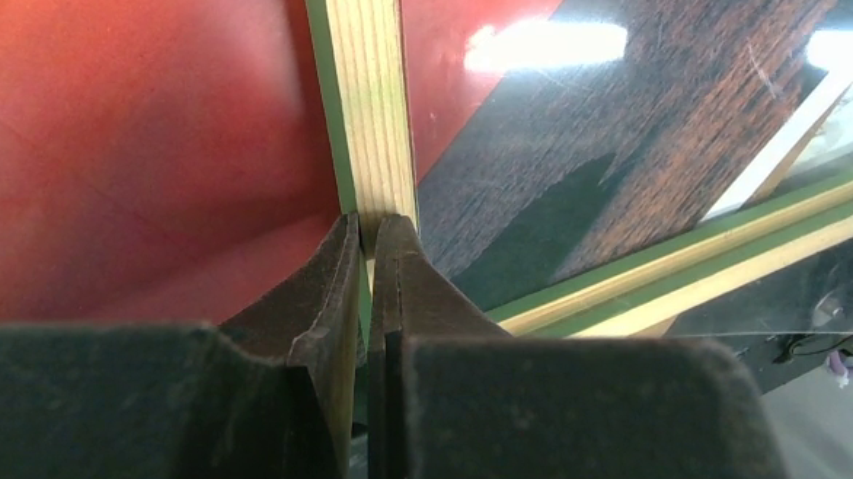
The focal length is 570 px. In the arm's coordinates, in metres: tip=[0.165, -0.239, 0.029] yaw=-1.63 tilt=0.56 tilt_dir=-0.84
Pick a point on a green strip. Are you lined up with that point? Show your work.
Green strip: at (731, 223)
Going straight down, the gripper lands at: (351, 196)
Offset right in the image ≈ 0.172 m
Offset up in the image ≈ -0.056 m
Image right, in the arm's axes = (cos(yaw), sin(yaw)) = (cos(-1.63), sin(-1.63)) = (-0.059, -0.998)
Image up, in the arm's axes = (-sin(yaw), cos(yaw)) = (0.998, -0.059)
Move = offset right × image right + offset up × image up = 0.172 × (-0.059, -0.998) + (-0.056) × (0.998, -0.059) = (-0.066, -0.168) m
Goal = tip + move = (0.165, -0.239) + (-0.066, -0.168) = (0.099, -0.407) m
Distance to move = √((-0.066)² + (-0.168)²) = 0.180 m
Lined up (within 0.02 m)? 0.180 ≥ 0.02, so no
